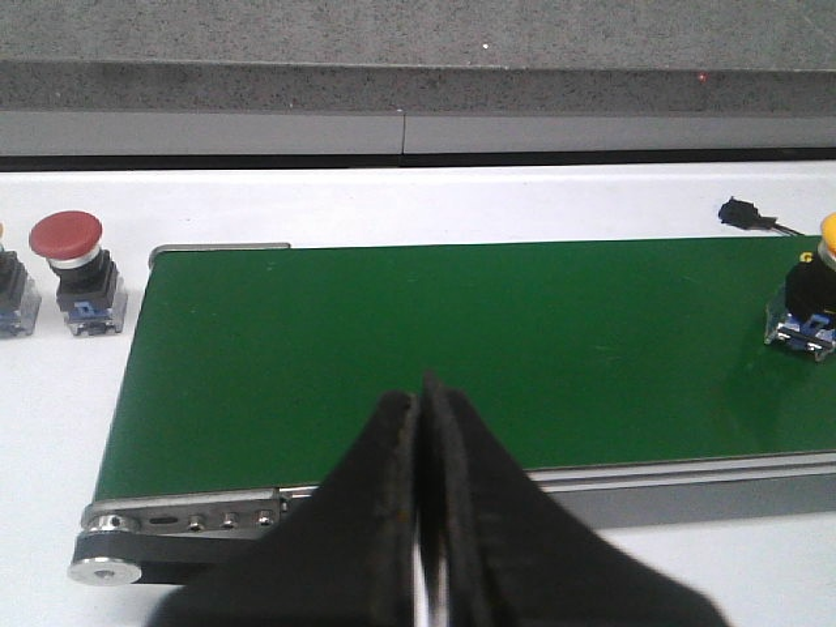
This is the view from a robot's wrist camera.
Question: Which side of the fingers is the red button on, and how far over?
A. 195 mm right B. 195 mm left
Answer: B. 195 mm left

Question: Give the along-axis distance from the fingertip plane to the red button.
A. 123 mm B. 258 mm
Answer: B. 258 mm

